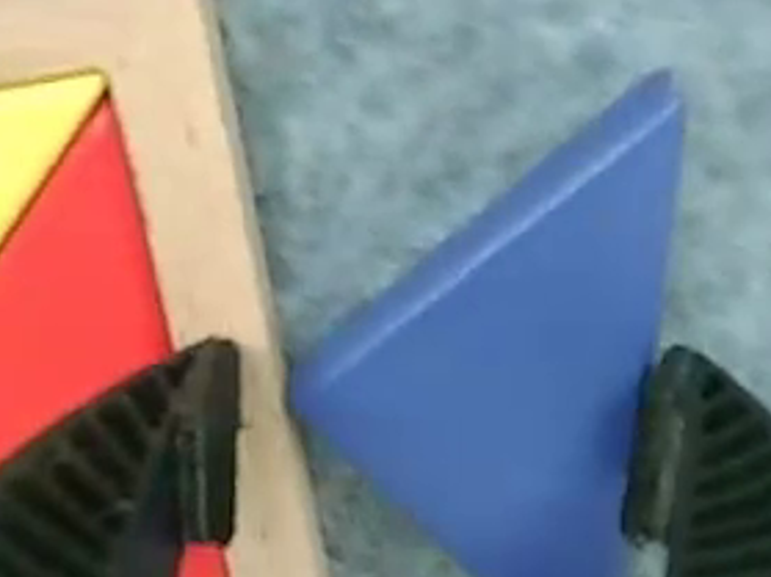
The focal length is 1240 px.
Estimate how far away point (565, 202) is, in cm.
10.9
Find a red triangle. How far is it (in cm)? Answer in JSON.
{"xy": [29, 365], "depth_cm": 11.7}
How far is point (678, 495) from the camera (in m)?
0.099
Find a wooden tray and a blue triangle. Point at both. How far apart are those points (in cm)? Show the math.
Wooden tray: at (222, 114), depth: about 10.9 cm
Blue triangle: at (518, 365), depth: about 11.4 cm
Offset in the image plane: about 3.5 cm
Depth offset = 11.4 - 10.9 = 0.5 cm
Straight-line distance = sqrt(offset in the image plane^2 + depth offset^2) = sqrt(3.5^2 + 0.5^2) = 3.5 cm
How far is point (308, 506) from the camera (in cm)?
12.7
